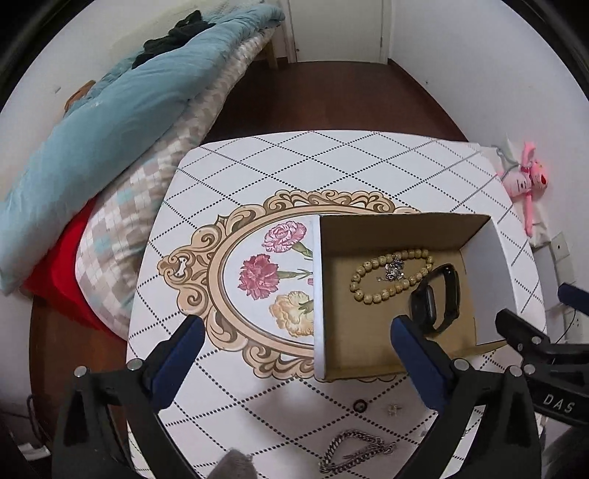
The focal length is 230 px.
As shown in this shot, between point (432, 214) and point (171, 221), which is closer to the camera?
point (432, 214)

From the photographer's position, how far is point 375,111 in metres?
1.057

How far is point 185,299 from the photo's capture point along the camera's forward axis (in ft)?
0.738

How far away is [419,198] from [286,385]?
0.263 metres

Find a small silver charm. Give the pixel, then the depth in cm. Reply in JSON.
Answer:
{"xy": [394, 267], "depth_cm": 21.3}

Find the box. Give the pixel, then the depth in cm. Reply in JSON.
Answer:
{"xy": [318, 295], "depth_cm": 14.4}

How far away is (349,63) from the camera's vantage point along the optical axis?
1.476 meters

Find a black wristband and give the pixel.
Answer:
(436,304)

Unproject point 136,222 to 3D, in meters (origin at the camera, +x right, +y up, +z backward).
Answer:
(-0.256, 0.044, -0.293)

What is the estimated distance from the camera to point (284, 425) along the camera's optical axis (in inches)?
6.37

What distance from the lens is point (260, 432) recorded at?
0.159 metres

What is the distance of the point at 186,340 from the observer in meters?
0.084

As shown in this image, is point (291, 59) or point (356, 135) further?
point (291, 59)

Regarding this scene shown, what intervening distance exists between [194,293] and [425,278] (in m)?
0.238

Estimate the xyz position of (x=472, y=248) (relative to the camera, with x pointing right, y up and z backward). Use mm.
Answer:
(190, 2, -189)

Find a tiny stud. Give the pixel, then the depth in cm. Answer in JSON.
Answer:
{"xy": [394, 408], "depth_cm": 15.8}

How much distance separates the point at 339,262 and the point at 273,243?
7.3 centimetres

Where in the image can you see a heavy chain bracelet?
(355, 451)

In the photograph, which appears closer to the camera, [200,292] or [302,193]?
[200,292]

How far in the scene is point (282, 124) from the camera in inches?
41.13

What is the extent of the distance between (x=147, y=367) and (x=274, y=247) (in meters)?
0.190

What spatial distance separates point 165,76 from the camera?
0.298 metres
